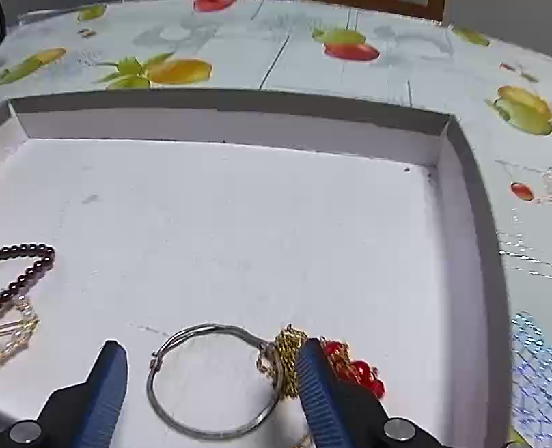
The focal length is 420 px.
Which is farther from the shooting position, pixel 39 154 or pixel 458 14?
pixel 458 14

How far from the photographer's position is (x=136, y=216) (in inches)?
8.21

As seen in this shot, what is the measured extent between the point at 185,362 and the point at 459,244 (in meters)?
0.129

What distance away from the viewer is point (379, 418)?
0.285ft

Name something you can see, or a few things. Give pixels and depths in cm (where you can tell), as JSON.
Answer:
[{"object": "gold chain", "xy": [285, 358]}, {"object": "silver bangle", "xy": [213, 385]}, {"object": "shallow white box lid", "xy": [227, 122], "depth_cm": 24.0}]

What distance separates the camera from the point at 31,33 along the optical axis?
47.8 cm

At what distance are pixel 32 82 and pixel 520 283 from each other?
43.4 cm

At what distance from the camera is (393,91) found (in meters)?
0.311

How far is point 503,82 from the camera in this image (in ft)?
1.123

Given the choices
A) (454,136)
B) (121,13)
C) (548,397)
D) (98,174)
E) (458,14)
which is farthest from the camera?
(458,14)

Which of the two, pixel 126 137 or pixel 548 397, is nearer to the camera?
pixel 548 397

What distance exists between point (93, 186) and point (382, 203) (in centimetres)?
16.1

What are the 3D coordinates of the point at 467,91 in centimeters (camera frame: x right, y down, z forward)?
(16.6, -11.2, 32.1)

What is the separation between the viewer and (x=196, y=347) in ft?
0.516

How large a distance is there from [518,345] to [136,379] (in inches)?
6.41

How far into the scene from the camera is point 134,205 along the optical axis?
215 millimetres

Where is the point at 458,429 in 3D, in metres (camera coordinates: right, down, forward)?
(0.067, 0.069, 0.125)

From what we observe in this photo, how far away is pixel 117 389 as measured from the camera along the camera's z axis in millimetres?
101
